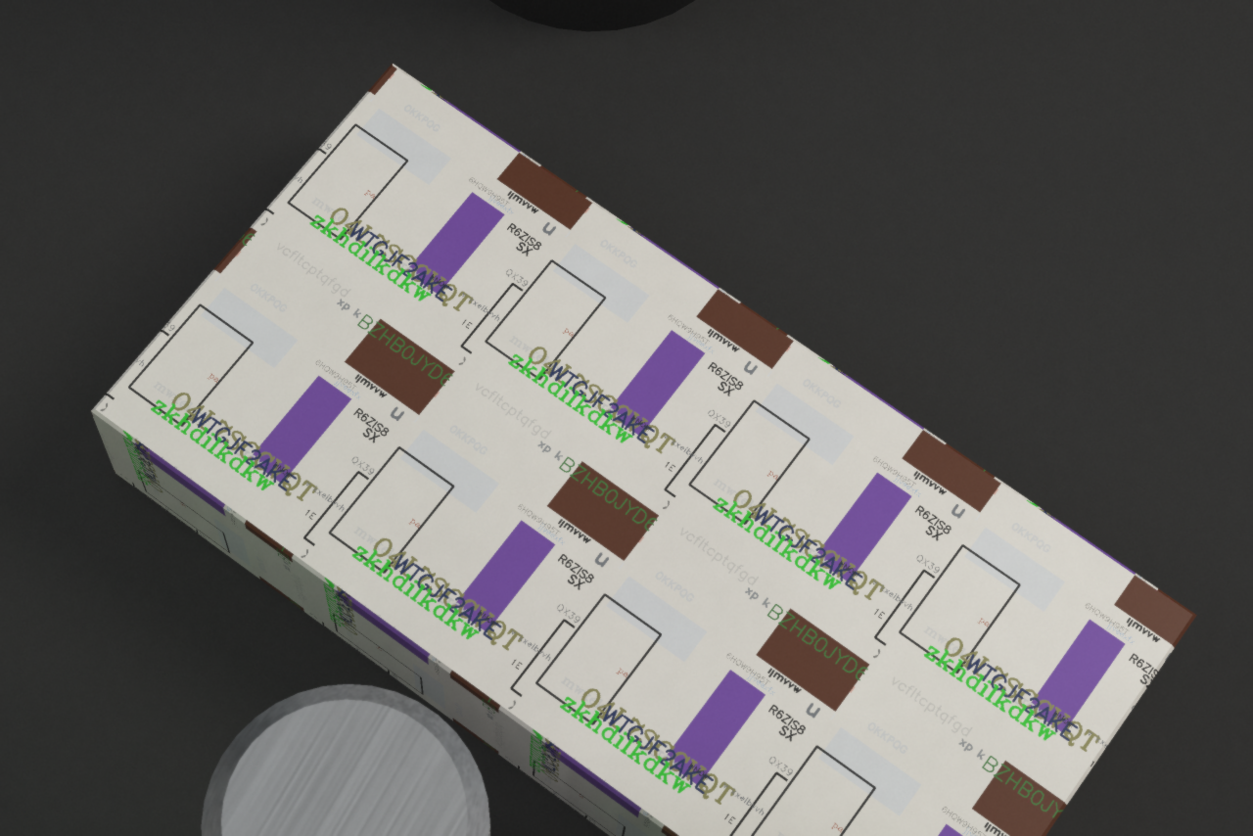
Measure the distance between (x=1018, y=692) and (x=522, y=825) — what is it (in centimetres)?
12.0

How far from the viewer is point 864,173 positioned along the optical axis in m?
0.71

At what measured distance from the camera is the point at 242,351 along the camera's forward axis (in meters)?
0.64

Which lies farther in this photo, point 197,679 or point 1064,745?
point 197,679

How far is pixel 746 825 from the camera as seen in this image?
605mm

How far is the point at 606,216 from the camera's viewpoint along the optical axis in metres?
0.65

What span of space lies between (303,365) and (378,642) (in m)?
0.07

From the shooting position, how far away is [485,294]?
645 millimetres

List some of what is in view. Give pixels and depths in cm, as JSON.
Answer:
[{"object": "box", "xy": [622, 510], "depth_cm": 62.8}]

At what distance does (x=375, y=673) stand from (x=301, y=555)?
49mm

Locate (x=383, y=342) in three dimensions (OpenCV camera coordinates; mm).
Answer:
(-56, -17, 640)

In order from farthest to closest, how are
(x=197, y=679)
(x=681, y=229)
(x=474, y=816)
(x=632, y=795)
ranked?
(x=681, y=229) > (x=197, y=679) > (x=632, y=795) > (x=474, y=816)

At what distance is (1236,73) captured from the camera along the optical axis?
72.3 centimetres

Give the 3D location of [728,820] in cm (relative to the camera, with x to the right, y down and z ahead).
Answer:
(2.2, 8.7, 60.5)

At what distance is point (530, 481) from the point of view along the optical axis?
0.63 metres

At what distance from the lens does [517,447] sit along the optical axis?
0.63 metres

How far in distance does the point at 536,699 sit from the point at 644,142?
16.5 cm
